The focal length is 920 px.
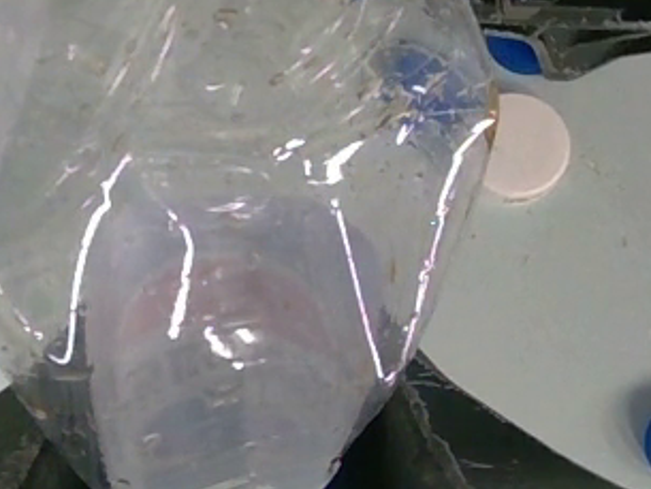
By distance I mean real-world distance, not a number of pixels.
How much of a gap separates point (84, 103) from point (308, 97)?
0.067 ft

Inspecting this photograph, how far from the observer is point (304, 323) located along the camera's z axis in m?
0.09

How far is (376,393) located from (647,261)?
0.835 feet

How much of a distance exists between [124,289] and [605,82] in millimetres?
300

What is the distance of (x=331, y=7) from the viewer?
0.08 m

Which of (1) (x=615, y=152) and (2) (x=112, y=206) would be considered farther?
(1) (x=615, y=152)

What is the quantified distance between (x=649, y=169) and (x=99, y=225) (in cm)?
29.7

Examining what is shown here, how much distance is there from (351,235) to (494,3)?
0.16 m

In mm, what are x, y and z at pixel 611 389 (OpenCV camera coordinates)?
(97, 50, 325)

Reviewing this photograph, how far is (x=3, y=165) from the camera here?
0.08 m

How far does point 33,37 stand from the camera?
2.99 inches

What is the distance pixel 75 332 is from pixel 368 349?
0.03 m

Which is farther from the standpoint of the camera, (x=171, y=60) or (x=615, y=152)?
(x=615, y=152)

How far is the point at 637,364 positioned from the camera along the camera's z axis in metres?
0.33

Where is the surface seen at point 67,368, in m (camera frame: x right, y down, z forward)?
(-0.023, 0.011, 0.079)

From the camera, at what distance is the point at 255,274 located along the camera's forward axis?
3.23 inches

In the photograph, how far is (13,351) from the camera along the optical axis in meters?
0.08

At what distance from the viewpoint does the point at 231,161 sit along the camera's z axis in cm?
8.0

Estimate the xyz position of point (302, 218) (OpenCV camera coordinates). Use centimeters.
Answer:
(-0.2, -0.2, 8.4)

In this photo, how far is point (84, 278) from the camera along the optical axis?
7.7 centimetres
